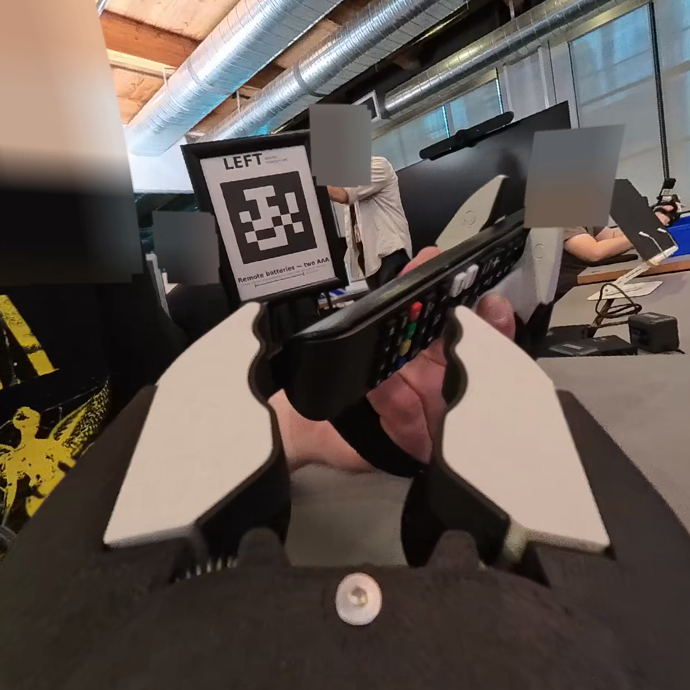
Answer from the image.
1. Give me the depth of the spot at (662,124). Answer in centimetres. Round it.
That's 364 centimetres.
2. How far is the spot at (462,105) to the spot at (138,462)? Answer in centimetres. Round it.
579 centimetres
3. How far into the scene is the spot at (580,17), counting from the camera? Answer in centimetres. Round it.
That's 332 centimetres.
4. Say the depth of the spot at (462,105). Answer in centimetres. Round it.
Looks like 472 centimetres.
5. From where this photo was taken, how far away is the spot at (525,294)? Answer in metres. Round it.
Its depth is about 0.20 metres.
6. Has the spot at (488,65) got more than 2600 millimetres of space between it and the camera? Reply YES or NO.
YES
